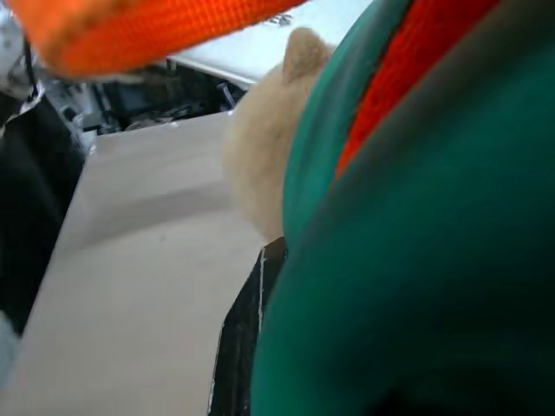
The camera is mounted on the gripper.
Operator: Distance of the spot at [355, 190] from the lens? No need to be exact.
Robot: 6 cm
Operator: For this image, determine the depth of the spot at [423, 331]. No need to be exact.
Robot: 6 cm
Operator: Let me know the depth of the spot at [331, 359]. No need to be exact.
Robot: 7 cm
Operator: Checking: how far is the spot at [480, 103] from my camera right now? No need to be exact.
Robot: 5 cm
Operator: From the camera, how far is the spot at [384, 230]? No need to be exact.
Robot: 6 cm
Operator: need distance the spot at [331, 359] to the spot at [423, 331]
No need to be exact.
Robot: 2 cm
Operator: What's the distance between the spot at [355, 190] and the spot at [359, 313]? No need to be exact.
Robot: 2 cm
